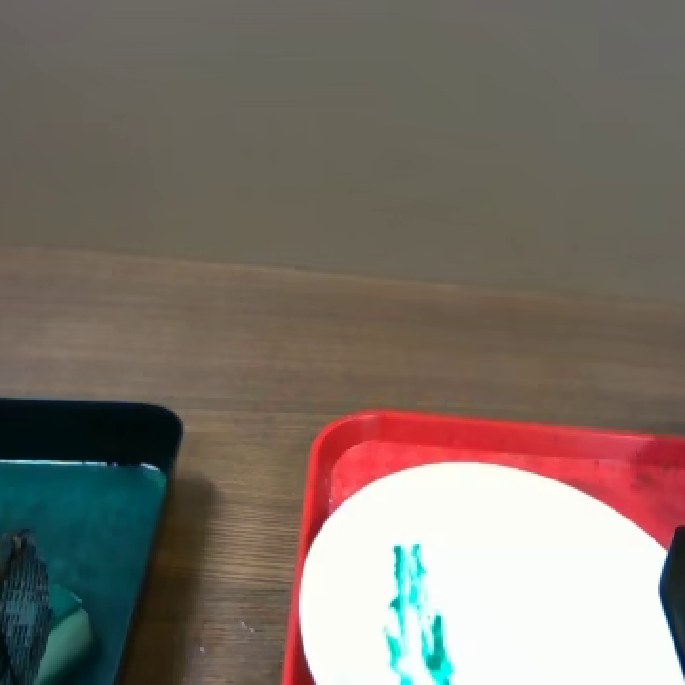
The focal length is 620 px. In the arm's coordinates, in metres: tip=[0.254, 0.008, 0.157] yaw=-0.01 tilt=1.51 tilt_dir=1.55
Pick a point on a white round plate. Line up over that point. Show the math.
White round plate: at (480, 573)
Spot straight below the gripper: below the picture
Gap right in the picture ≈ 0.078 m
Gap up in the picture ≈ 0.142 m
Picture right, in the arm's axes = (cos(yaw), sin(yaw)) = (cos(-0.01), sin(-0.01)) = (1.000, -0.010)
Picture up, in the arm's axes = (-sin(yaw), cos(yaw)) = (0.010, 1.000)
Move = gap right × picture right + gap up × picture up = 0.078 × (1.000, -0.010) + 0.142 × (0.010, 1.000) = (0.079, 0.141) m
New position = tip + move = (0.254, 0.008) + (0.079, 0.141) = (0.333, 0.149) m
Length of the move = √(0.079² + 0.141²) = 0.162 m
Lined up before the move (within 0.02 m)? 0.162 ≥ 0.02, so no
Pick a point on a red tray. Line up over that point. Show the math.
Red tray: at (632, 469)
Spot straight below the gripper: below the picture
Gap right in the picture ≈ 0.192 m
Gap up in the picture ≈ 0.233 m
Picture right, in the arm's axes = (cos(yaw), sin(yaw)) = (cos(-0.01), sin(-0.01)) = (1.000, -0.010)
Picture up, in the arm's axes = (-sin(yaw), cos(yaw)) = (0.010, 1.000)
Move = gap right × picture right + gap up × picture up = 0.192 × (1.000, -0.010) + 0.233 × (0.010, 1.000) = (0.194, 0.231) m
New position = tip + move = (0.254, 0.008) + (0.194, 0.231) = (0.448, 0.239) m
Length of the move = √(0.194² + 0.231²) = 0.302 m
Lined up before the move (within 0.02 m)? 0.302 ≥ 0.02, so no
